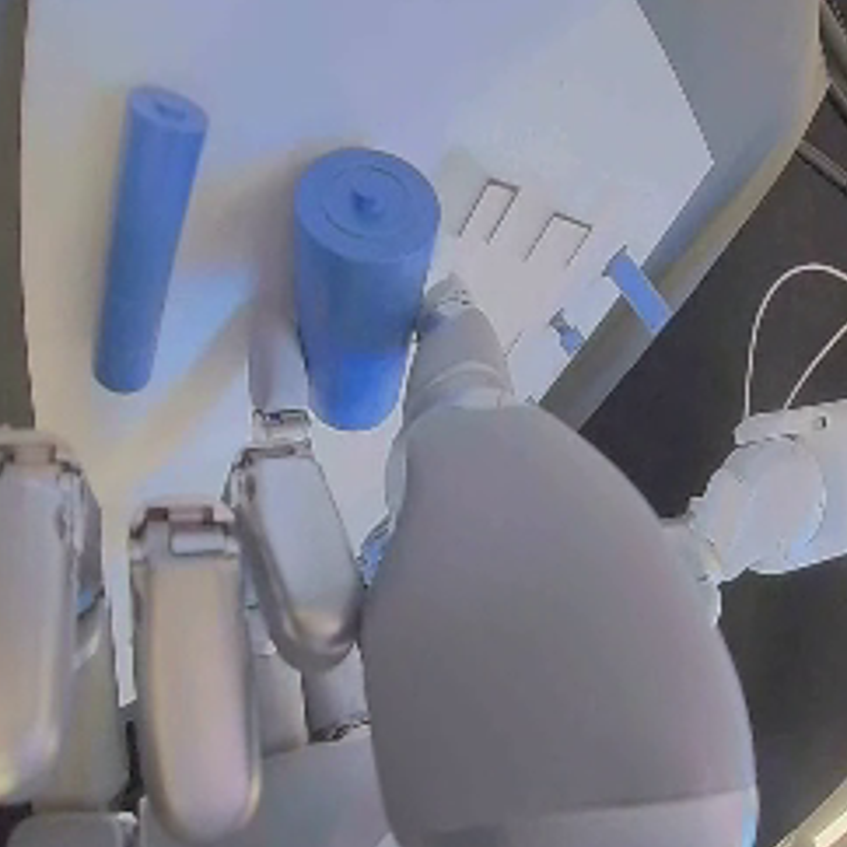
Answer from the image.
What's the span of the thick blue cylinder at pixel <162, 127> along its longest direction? 4.9 cm
